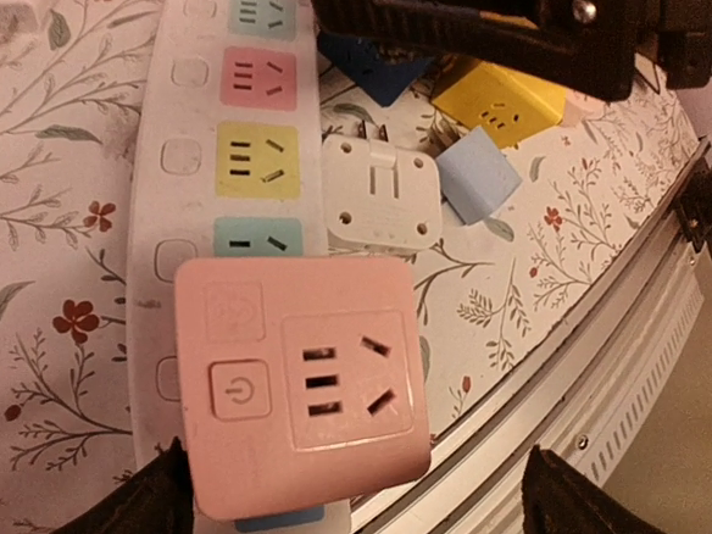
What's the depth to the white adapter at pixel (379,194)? It's about 19.3 centimetres away.
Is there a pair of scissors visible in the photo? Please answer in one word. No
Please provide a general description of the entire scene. A long white power strip with coloured socket panels lies on a surface with a floral pattern, and a pink block with a socket face and a power symbol is in front of it. A white plug-like device with metal prongs, a pale blue cube and a yellow block with slots are nearby. Dark mechanical parts are visible at the edges of the view.
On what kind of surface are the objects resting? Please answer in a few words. A light, floral-patterned surface
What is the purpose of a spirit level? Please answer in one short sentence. A spirit level shows whether a surface is horizontal or vertical.
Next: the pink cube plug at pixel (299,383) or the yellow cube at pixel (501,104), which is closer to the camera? The pink cube plug sits closer.
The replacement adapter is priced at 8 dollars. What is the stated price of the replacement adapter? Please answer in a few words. 8 dollars
